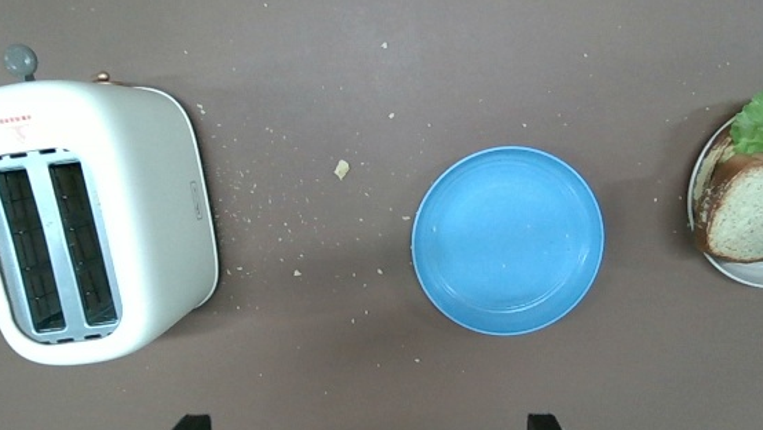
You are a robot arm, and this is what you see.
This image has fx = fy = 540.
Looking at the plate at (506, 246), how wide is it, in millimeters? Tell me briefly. Approximately 198 mm.
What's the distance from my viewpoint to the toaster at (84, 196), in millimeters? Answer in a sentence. I'd estimate 426 mm.
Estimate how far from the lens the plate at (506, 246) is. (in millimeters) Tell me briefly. Roughly 567 mm from the viewpoint.
